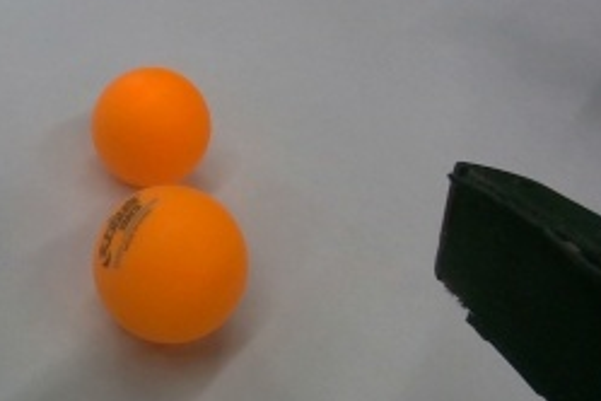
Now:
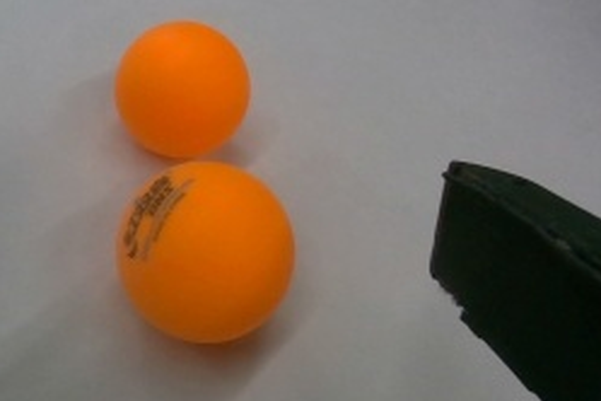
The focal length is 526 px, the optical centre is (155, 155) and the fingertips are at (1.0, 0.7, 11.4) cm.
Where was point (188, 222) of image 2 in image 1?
[155, 234]
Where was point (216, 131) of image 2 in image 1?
[181, 162]
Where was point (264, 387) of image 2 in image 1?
[224, 385]
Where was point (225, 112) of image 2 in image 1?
[190, 145]
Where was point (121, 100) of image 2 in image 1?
[97, 136]
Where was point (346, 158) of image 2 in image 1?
[300, 186]
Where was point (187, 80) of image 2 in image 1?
[154, 117]
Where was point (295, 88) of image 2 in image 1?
[255, 125]
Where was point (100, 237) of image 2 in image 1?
[78, 256]
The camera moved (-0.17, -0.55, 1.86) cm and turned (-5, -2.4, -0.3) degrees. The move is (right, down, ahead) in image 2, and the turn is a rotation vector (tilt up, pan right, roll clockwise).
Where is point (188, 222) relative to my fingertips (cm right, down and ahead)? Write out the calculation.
Same point in image 1: (155, 234)
Lens distortion: small
With the camera's turn undone = (155, 234) rotated by (5, 2.4, 0.3) degrees = (177, 188)
Parallax in y = 188 - 222 = -34 px
Pixels from centre = 188 - 155 = 33 px
Depth = (focal length * move down - pixels from centre * move ahead) / parallax = (526 * (-0.55) - 33 * 1.86) / (-34) = (-289.3 - 61.38) / (-34) = -350.68 / (-34) = 10.3 cm
Right of the camera = (x - centre x) * depth / focal length = (188 - 155) * 10.3 / 526 = 0.6 cm
Down from the camera = (y - centre y) * depth / focal length = (222 - 155) * 10.3 / 526 = 1.3 cm
From the fingertips = (right, down, depth) - fingertips = (0.6, 1.3, 10.3) - (1.0, 0.7, 11.4) = (-0.4, 0.6, -1.1) cm
Between the fingers? yes
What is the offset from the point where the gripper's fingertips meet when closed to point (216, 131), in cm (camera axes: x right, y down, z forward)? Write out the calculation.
Same point in image 1: (181, 162)
Lens distortion: small
With the camera's turn undone = (181, 162) rotated by (5, 2.4, 0.3) degrees = (203, 116)
Parallax in y = 116 - 131 = -15 px
Pixels from centre = 116 - 155 = -39 px
Depth = (focal length * move down - pixels from centre * move ahead) / parallax = (526 * (-0.55) - (-39) * 1.86) / (-15) = (-289.3 - (-72.54)) / (-15) = -216.76 / (-15) = 14.5 cm
Right of the camera = (x - centre x) * depth / focal length = (216 - 155) * 14.5 / 526 = 1.7 cm
Down from the camera = (y - centre y) * depth / focal length = (131 - 155) * 14.5 / 526 = -0.7 cm
From the fingertips = (right, down, depth) - fingertips = (1.7, -0.7, 14.5) - (1.0, 0.7, 11.4) = (0.7, -1.4, 3.1) cm
Between the fingers? no
